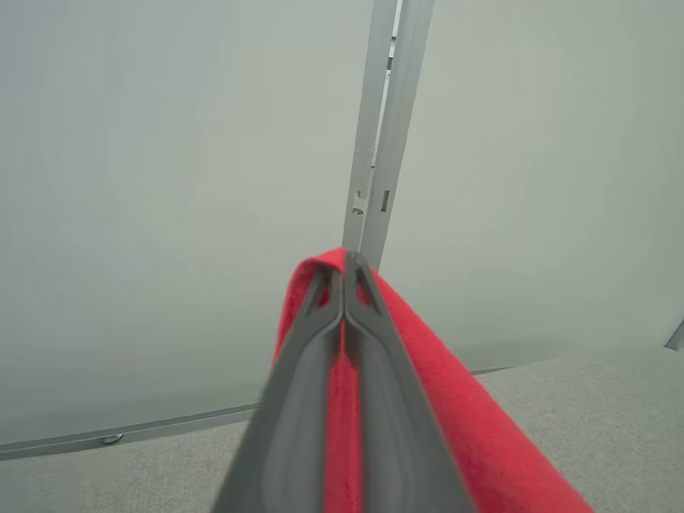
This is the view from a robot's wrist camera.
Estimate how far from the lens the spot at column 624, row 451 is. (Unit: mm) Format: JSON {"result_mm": 356}
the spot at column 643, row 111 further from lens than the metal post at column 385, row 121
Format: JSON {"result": true}
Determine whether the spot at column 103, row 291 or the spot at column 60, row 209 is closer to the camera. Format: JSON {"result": "spot at column 60, row 209"}
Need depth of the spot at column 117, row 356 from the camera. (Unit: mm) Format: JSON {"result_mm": 521}
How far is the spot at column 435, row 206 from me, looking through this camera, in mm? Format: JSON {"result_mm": 568}
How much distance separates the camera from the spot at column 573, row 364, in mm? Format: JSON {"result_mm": 489}
